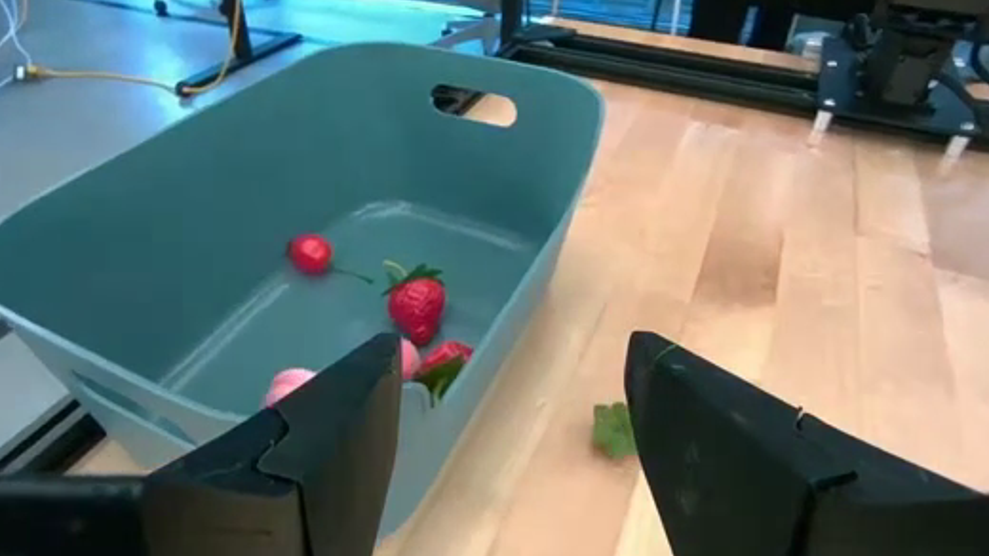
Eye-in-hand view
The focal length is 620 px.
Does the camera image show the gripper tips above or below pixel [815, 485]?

above

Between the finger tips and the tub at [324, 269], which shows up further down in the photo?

the finger tips

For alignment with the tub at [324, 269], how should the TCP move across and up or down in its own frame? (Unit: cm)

9.9 centimetres left, 8.8 centimetres down

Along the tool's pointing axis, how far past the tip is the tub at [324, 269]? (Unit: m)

0.273 metres

